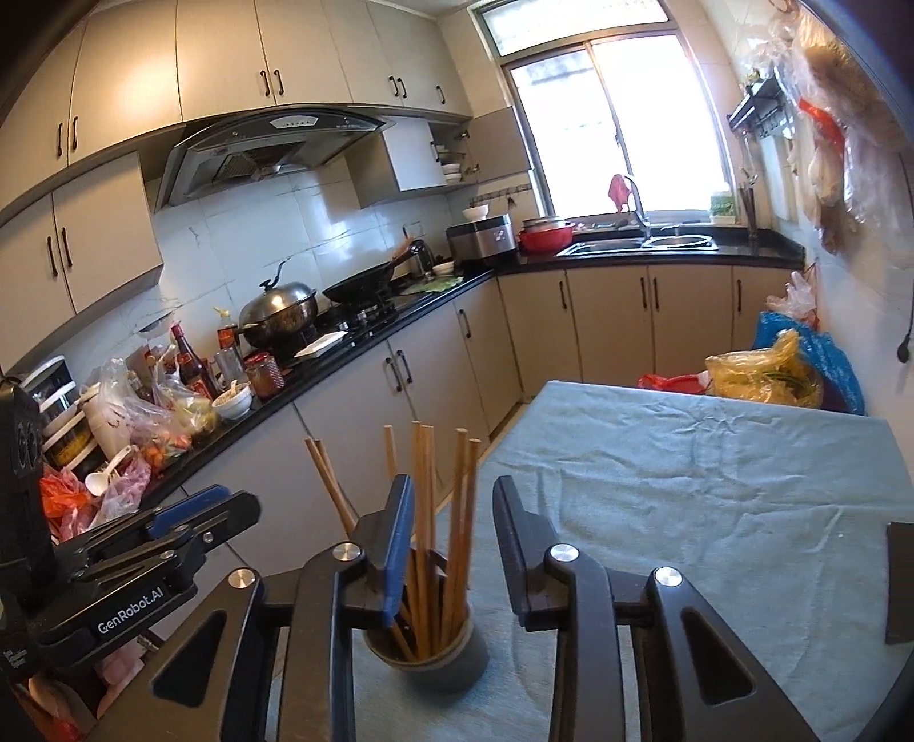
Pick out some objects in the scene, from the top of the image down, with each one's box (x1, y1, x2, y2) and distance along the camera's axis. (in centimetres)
white bowl: [462, 204, 490, 222]; 150.1 cm
stainless steel sink: [643, 235, 716, 249]; 118.5 cm
stainless steel sink: [558, 238, 643, 256]; 138.3 cm
black wok: [323, 245, 418, 305]; 127.6 cm
silver cooking pot: [239, 261, 318, 350]; 98.7 cm
glass jar: [214, 346, 248, 389]; 92.3 cm
glass jar: [246, 353, 285, 400]; 82.4 cm
white bowl: [213, 384, 253, 420]; 76.1 cm
wooden chopstick: [412, 421, 431, 660]; 22.1 cm
wooden chopstick: [439, 429, 468, 651]; 19.1 cm
wooden chopstick: [452, 439, 482, 636]; 18.7 cm

